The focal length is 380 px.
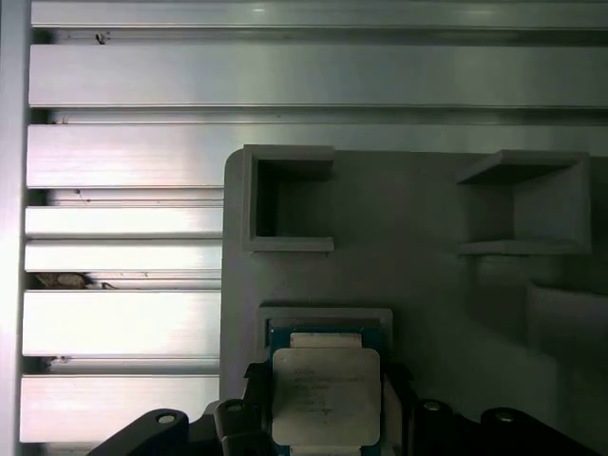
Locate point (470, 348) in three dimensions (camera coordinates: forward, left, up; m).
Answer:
(0.172, -0.077, -0.053)

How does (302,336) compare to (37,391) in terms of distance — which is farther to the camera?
(37,391)

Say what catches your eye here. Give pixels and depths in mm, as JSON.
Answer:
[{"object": "tray", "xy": [419, 237], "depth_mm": 173}]

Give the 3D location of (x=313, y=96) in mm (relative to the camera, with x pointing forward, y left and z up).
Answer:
(182, -4, 66)

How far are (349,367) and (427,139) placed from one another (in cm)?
11.2

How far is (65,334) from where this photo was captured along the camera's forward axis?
0.579 feet

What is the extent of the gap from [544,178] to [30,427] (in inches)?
10.01

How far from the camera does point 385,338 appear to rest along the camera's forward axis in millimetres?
157

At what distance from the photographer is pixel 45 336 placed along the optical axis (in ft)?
0.578

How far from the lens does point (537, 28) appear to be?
184 millimetres

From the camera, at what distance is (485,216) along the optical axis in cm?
17.3

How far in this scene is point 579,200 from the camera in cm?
13.5

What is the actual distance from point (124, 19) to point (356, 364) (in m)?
0.193

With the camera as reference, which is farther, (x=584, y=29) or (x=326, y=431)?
(x=584, y=29)

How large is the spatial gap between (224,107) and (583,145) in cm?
17.6

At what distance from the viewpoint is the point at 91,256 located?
0.179 meters

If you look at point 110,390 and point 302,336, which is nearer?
point 302,336

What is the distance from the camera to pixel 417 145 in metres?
0.181
